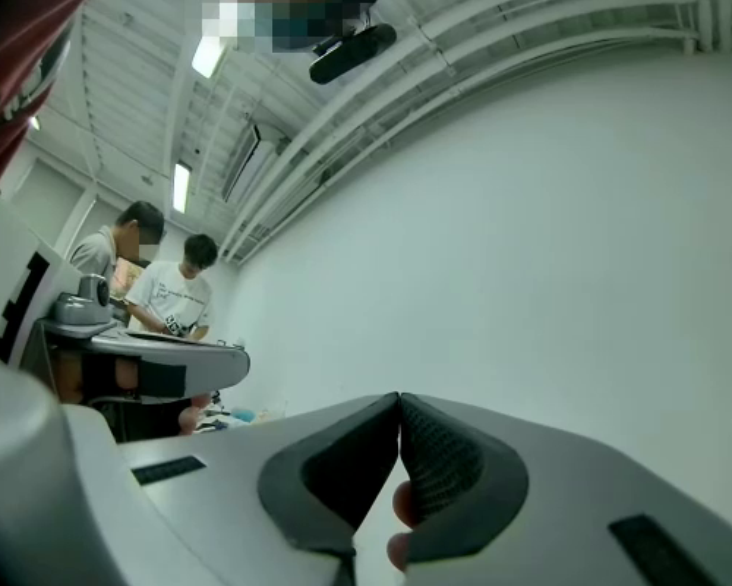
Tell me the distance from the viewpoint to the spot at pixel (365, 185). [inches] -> It's roughly 55.6 in from the lens.
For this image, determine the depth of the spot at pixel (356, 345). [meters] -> Around 0.902 m.
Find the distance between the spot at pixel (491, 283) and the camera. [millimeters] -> 565 mm.
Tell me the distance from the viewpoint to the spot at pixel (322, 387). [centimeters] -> Somewhere near 97.5 cm.
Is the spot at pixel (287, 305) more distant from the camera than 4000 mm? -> no
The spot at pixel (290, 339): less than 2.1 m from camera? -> yes
